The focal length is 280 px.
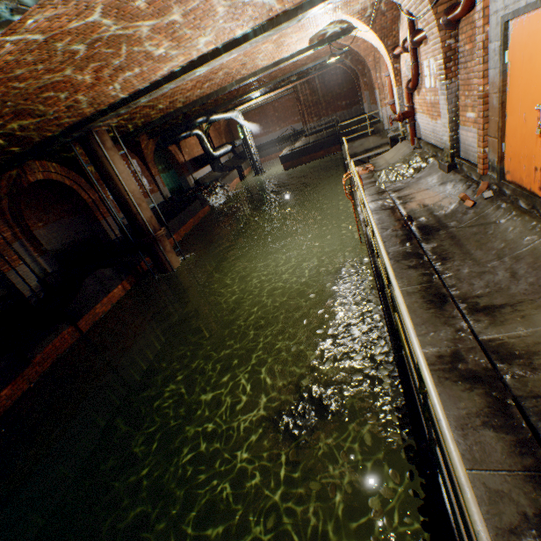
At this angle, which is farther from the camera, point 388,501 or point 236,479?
point 236,479

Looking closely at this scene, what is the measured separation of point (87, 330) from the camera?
32.5 feet

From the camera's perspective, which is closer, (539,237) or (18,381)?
(539,237)

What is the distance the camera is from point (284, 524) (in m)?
6.57

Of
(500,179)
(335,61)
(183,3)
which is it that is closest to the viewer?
(183,3)

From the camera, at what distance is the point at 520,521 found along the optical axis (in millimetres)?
1895

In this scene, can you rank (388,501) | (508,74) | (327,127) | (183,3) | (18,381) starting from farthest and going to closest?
(327,127), (18,381), (388,501), (183,3), (508,74)

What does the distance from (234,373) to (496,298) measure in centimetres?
978

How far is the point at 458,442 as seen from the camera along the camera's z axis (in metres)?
2.39

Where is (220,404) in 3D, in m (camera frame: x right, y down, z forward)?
(-1.85, 4.99, 10.42)

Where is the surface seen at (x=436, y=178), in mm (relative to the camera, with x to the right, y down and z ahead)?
(3938, -2172, 6710)

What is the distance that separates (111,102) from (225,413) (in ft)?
32.8

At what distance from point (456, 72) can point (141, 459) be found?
13.3m

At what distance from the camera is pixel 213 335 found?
45.2 feet

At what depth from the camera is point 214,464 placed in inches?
337

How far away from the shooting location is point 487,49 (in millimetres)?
4237

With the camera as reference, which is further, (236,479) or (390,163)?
(390,163)

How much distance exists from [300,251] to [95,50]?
50.2 feet

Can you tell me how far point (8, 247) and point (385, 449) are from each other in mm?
13625

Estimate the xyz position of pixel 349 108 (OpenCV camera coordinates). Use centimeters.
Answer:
(645, -1315, 2298)

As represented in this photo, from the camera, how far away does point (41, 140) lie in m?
7.62

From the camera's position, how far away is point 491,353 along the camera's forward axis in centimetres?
284

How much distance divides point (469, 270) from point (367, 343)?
626 centimetres
